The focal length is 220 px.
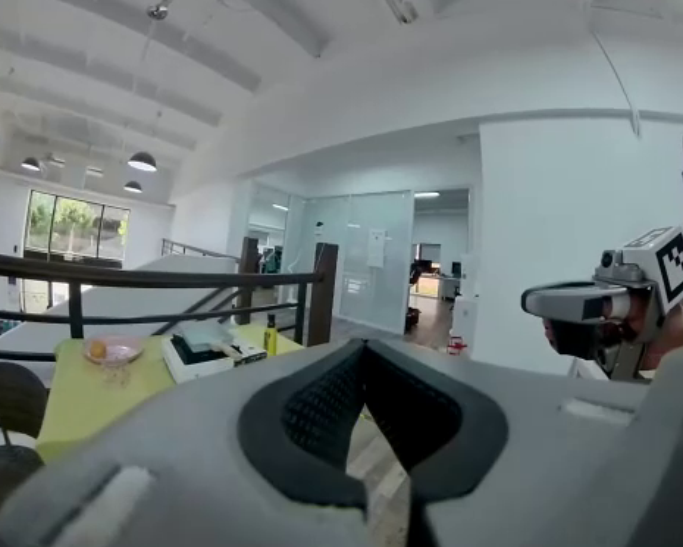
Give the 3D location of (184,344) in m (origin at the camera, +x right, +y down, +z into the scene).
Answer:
(-0.579, 0.279, 0.739)

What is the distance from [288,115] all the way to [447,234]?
5.290 m

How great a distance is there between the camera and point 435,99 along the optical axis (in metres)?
1.225

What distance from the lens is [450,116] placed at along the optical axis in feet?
3.862

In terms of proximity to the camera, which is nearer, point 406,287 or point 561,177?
point 561,177

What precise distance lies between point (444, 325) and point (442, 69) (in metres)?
4.074

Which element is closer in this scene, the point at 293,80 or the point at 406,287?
the point at 293,80

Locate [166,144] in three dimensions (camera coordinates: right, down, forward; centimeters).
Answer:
(-476.4, -319.8, 448.4)

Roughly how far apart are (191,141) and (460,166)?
248.11 inches

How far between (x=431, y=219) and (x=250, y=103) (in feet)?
18.100

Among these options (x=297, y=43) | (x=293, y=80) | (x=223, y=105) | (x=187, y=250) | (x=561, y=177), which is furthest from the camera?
(x=187, y=250)

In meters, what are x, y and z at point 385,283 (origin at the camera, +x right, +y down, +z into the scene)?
(0.766, 0.177, 3.846)

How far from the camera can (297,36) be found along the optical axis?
1.651 meters

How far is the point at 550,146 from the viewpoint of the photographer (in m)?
0.859

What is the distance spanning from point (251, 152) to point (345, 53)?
177.6cm

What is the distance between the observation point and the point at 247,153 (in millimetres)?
2780

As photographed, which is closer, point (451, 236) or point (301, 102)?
point (301, 102)

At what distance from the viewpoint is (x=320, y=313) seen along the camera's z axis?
2.009m

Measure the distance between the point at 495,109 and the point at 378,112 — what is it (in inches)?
36.61

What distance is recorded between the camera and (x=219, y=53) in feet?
6.786

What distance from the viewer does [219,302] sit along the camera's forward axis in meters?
2.650

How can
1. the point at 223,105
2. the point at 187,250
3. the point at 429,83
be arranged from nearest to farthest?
the point at 429,83 → the point at 223,105 → the point at 187,250

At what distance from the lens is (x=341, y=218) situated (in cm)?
434.6
